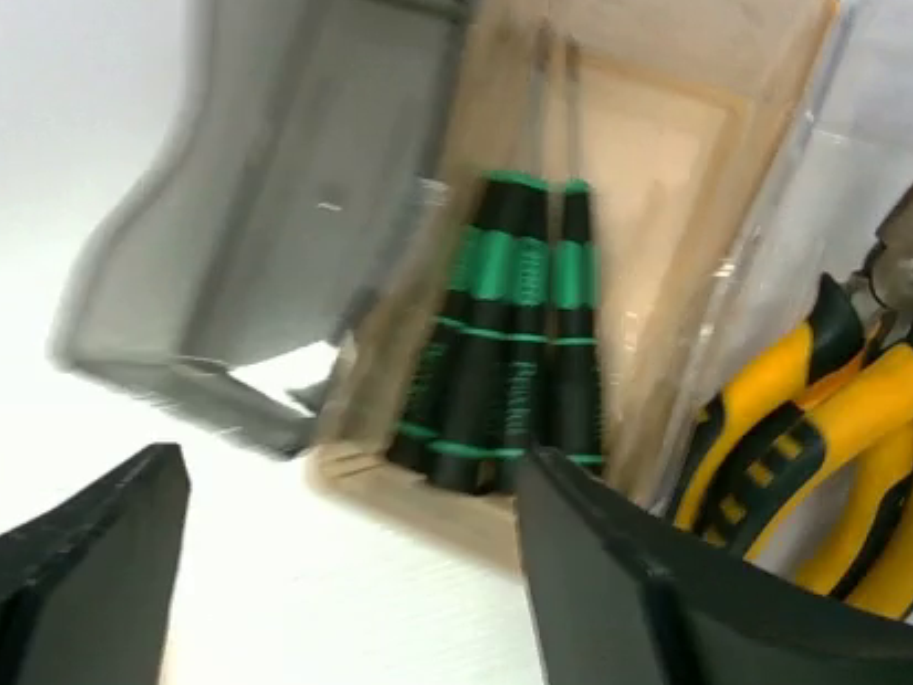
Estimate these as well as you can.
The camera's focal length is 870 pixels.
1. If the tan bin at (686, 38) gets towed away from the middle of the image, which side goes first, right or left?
right
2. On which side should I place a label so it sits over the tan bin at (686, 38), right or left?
right
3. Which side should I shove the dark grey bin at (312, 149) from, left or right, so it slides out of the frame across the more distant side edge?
left
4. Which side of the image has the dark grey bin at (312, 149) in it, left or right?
left
